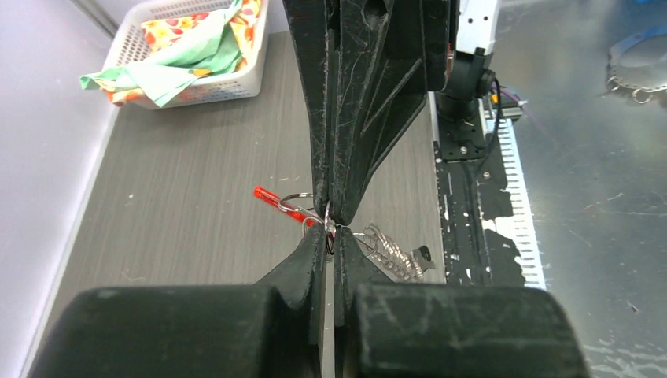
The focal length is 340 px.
Q: remaining fingertip advance to the black-tagged key at <422, 253> (meters)?
A: 0.173 metres
Q: Could you tell me how far to the left or right the black-tagged key at <422, 253> is from the fingers (meters)?
A: Right by 0.137 metres
